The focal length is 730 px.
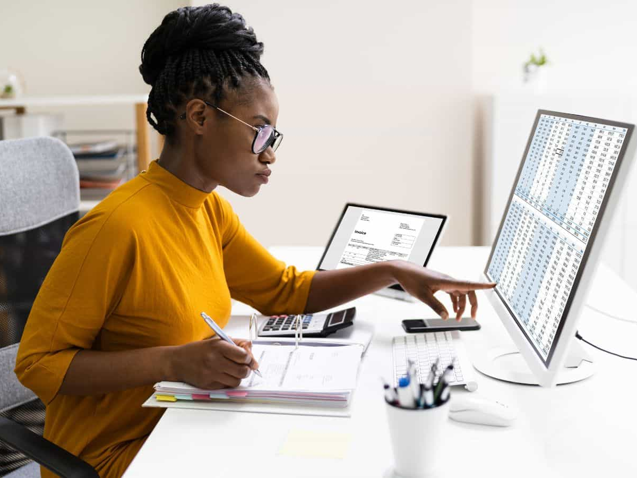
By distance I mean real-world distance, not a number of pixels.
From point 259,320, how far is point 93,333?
472 millimetres

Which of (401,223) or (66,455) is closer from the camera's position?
(66,455)

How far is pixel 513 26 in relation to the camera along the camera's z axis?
3224 mm

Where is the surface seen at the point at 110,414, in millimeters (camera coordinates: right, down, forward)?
(-334, 282, 1186)

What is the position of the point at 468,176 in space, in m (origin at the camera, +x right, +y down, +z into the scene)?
(0.65, -0.27, 3.11)

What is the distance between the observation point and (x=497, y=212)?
3.05m

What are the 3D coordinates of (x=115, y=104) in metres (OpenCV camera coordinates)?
(-0.86, -0.57, 3.10)

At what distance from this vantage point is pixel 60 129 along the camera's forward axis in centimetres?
301

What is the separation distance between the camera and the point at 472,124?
3103 mm

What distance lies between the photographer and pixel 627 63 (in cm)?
321

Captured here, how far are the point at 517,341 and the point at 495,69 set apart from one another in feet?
7.73

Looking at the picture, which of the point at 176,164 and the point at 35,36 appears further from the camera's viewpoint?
the point at 35,36

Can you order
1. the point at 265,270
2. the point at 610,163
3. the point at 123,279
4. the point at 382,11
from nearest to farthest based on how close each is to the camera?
the point at 610,163, the point at 123,279, the point at 265,270, the point at 382,11

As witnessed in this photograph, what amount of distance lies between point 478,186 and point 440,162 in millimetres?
233

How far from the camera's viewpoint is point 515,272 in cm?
126

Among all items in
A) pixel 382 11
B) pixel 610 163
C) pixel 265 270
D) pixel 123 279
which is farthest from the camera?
pixel 382 11

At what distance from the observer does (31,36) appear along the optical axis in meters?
3.13

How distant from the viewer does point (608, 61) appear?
3.21 meters

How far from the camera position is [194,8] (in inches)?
50.7

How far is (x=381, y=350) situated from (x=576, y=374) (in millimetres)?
354

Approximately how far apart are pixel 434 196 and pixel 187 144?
1991 millimetres

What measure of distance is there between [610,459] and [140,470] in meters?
0.61
